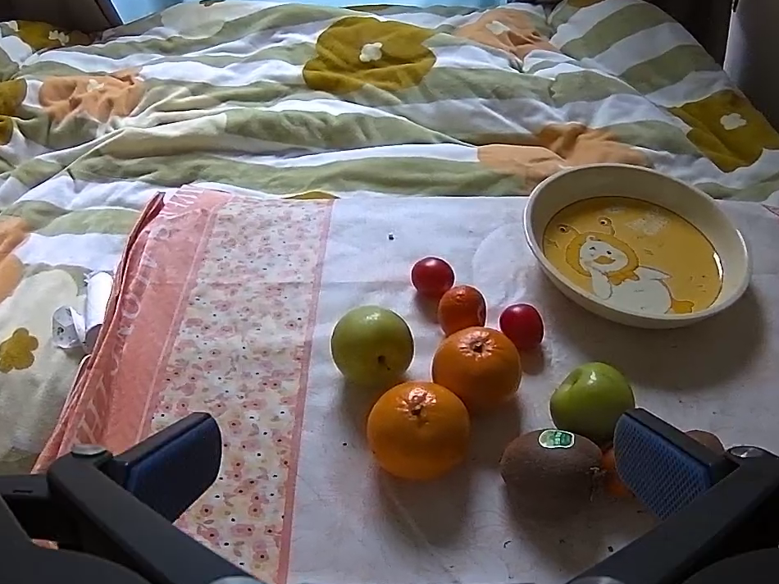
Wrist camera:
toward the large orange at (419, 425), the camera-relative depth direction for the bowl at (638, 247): closer
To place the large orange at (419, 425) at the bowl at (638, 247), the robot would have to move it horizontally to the right in the image.
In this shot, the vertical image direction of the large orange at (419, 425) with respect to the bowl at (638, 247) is down.
